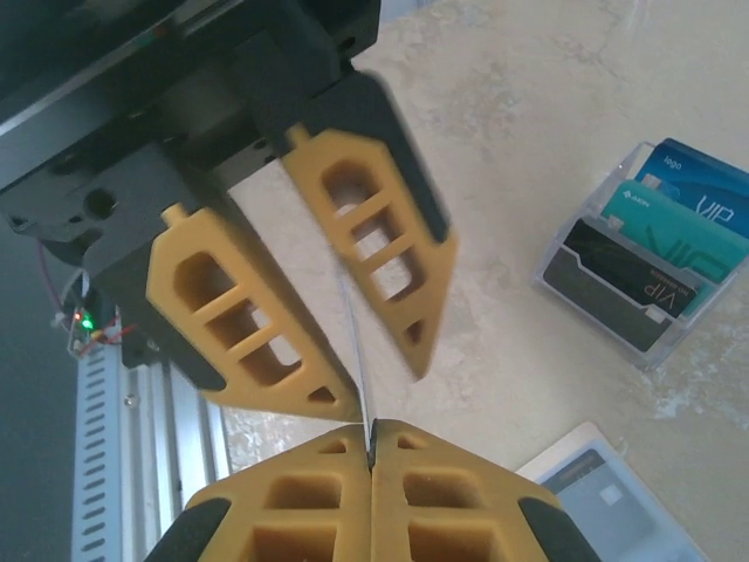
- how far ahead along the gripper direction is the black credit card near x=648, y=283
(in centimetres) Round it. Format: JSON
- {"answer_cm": 20}
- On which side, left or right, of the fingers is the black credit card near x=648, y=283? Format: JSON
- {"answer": "right"}
